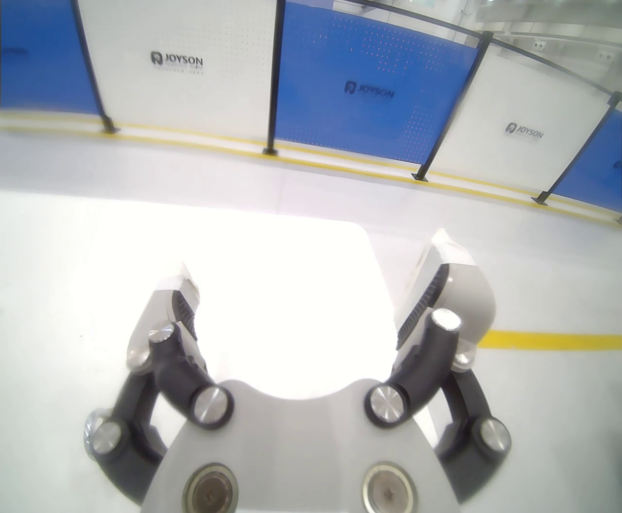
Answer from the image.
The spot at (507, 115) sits 1767 millimeters from the camera.
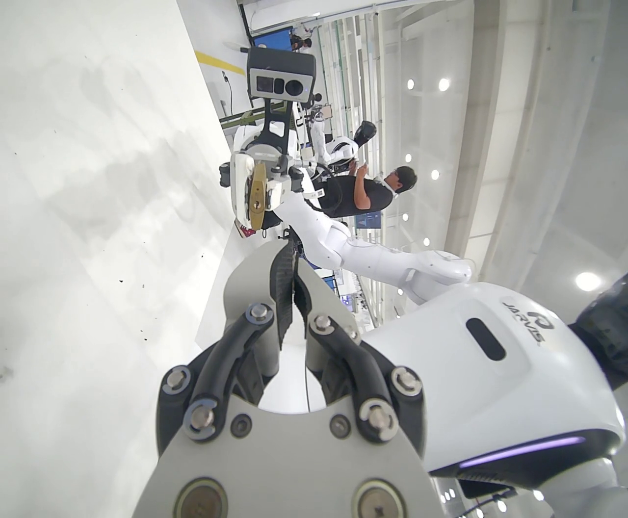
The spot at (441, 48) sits 3607 millimeters from the camera.
